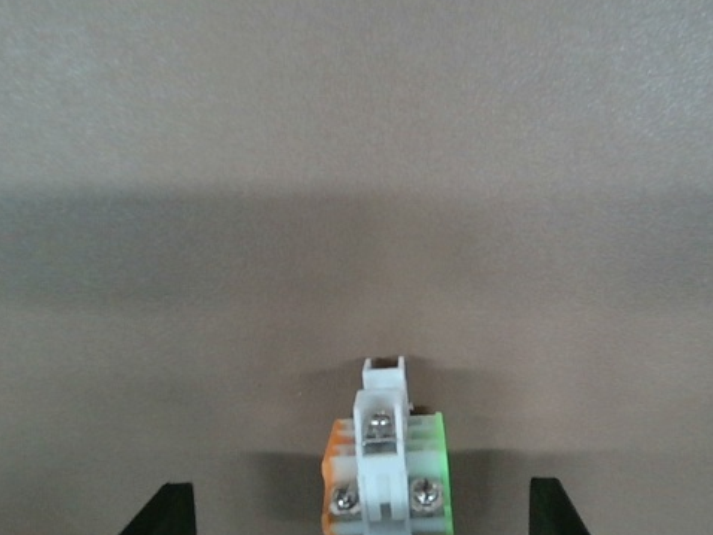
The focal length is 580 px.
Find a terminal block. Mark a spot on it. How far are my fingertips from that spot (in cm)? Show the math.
Where the fingertips would meet: at (365, 494), depth: about 16.4 cm
Terminal block: at (388, 508), depth: about 13.1 cm
Ahead = object depth - fingertip depth = 13.1 - 16.4 = -3.3 cm
Right of the fingertips: about 0.7 cm
Down from the fingertips: about -0.9 cm
Distance = sqrt(ahead^2 + right^2 + down^2) = sqrt((-3.3)^2 + 0.7^2 + (-0.9)^2) = 3.5 cm
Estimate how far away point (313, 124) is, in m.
0.144
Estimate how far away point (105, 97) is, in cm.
14.4
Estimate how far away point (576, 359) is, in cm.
15.7
